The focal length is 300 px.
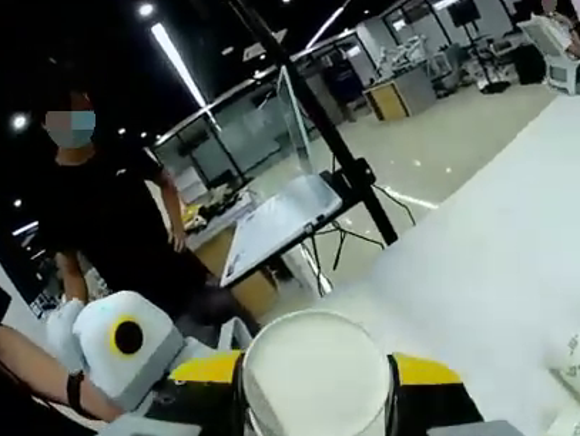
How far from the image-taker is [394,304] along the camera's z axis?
45.0cm

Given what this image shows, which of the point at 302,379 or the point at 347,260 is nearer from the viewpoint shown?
the point at 302,379

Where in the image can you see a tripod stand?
(341, 187)

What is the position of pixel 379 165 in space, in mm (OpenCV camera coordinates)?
(985, -573, 3168)

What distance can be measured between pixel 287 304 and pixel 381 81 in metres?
3.839

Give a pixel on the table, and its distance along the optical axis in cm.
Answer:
(540, 215), 38.0 cm

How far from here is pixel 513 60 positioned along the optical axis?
2597 millimetres

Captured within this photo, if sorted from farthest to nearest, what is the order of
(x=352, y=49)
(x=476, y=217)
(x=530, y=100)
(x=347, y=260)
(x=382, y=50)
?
(x=352, y=49) > (x=382, y=50) > (x=530, y=100) > (x=347, y=260) > (x=476, y=217)

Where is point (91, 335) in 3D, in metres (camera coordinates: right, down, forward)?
(-0.124, 0.072, 0.146)

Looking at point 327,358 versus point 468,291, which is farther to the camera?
point 468,291

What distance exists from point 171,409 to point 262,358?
0.042m

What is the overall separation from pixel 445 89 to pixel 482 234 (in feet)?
15.435

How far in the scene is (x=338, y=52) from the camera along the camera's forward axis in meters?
5.122

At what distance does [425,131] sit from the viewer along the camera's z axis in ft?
10.710

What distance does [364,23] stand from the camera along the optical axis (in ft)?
16.222

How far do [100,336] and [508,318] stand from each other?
1.378 ft

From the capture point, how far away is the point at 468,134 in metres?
2.528

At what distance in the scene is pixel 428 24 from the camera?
14.149 feet

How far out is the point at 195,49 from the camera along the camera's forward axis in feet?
11.993
